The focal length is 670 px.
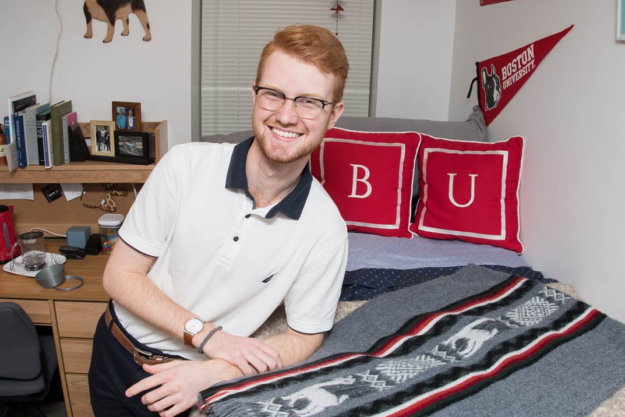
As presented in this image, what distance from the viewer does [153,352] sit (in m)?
1.65

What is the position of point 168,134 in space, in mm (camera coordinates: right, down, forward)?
(-658, -335, 3024)

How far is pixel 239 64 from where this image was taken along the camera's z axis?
3177 mm

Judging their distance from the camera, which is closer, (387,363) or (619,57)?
(387,363)

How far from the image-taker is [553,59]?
219cm

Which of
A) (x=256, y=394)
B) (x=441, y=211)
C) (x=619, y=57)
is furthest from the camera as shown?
(x=441, y=211)

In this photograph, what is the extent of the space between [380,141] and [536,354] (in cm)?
111

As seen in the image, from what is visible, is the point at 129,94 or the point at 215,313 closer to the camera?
the point at 215,313

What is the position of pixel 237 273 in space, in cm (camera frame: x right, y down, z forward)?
(-17, 15, 153)

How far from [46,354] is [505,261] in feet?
5.66

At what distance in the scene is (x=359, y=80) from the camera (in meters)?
3.21

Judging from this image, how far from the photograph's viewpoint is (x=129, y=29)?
9.55 ft

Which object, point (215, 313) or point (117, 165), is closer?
point (215, 313)

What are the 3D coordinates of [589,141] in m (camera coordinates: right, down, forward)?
(0.78, -0.19, 1.96)

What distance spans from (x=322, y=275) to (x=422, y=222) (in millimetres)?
946

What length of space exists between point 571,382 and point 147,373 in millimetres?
985

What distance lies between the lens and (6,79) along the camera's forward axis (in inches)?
115

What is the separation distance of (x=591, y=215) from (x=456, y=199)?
53cm

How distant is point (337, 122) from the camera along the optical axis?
272 centimetres

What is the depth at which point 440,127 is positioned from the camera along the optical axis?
8.80 ft

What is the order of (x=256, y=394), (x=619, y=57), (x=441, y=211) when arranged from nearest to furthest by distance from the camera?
1. (x=256, y=394)
2. (x=619, y=57)
3. (x=441, y=211)

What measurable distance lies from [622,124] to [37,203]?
7.75 feet

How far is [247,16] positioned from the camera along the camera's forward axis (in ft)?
10.3
